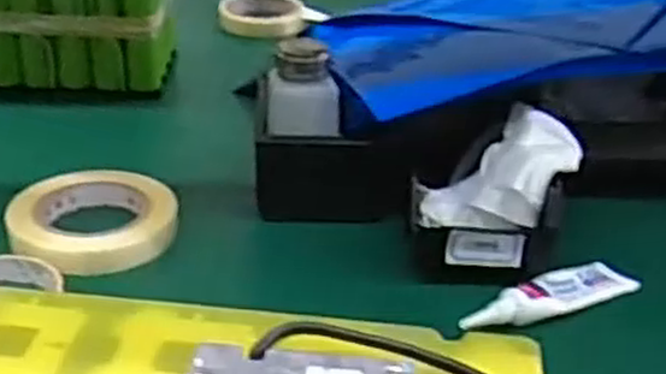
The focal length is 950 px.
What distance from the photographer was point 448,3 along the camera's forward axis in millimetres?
838

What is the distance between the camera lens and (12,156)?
0.963 metres

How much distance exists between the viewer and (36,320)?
377 millimetres

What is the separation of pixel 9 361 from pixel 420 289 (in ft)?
1.120

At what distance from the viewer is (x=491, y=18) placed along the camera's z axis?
798 mm

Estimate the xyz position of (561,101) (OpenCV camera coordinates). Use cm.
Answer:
(19.9, -7.4, 83.0)

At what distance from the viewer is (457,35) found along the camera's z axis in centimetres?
78.4

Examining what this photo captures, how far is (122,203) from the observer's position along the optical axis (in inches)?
28.74

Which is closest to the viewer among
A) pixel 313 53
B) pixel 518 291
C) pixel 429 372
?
pixel 429 372

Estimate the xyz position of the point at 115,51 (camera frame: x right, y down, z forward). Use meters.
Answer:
(-0.204, -0.127, 0.894)

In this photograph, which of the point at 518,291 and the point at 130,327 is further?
the point at 518,291

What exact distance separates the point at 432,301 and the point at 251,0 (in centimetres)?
57.5

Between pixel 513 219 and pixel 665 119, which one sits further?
pixel 665 119

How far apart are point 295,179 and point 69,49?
31.0cm

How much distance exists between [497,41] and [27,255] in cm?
39.2

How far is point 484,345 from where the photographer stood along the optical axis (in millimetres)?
373

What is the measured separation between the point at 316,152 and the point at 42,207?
8.25 inches

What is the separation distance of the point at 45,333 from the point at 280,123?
361mm

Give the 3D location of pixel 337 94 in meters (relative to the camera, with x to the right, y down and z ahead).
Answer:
(0.004, -0.068, 0.700)

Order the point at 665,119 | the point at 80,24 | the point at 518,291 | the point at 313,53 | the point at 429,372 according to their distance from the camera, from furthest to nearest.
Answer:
the point at 80,24
the point at 665,119
the point at 313,53
the point at 518,291
the point at 429,372

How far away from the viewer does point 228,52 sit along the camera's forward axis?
1.102m

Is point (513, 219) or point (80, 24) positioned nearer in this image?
point (513, 219)

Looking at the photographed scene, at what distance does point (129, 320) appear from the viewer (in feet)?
1.242
